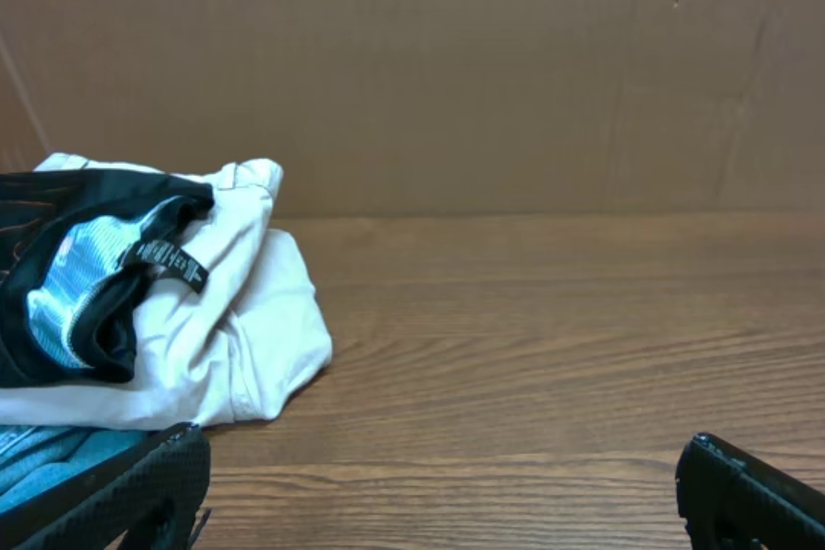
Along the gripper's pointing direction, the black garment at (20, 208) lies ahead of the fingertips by two hundred forty-nine millimetres.
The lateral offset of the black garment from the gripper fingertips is two hundred ninety millimetres to the left.
